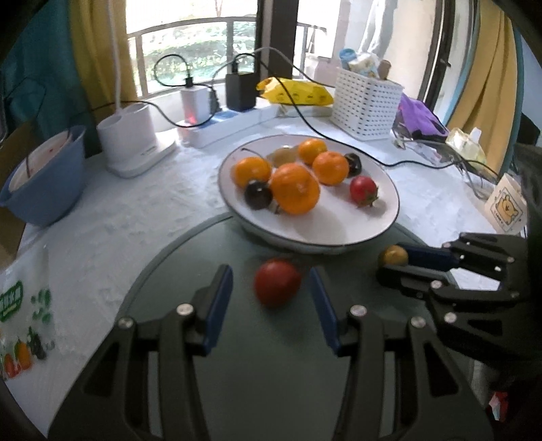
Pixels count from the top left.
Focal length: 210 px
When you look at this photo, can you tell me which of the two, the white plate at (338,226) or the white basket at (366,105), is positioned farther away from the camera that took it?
the white basket
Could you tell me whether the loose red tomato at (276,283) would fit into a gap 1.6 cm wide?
no
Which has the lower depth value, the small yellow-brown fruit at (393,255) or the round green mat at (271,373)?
the round green mat
